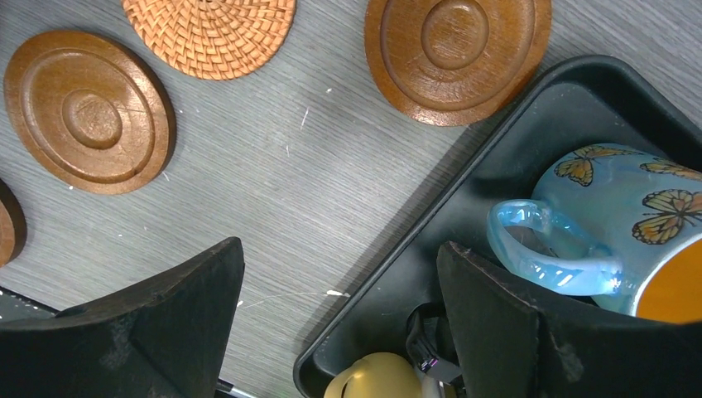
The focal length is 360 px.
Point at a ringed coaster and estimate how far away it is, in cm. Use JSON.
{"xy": [91, 115], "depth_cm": 24.3}
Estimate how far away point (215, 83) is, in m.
0.238
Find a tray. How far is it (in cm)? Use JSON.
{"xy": [591, 103], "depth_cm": 23.3}
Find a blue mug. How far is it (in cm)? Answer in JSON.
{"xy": [613, 207], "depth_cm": 18.2}
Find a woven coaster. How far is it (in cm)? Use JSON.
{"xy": [215, 37], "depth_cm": 22.2}
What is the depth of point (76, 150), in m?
0.250
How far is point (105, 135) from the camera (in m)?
0.248
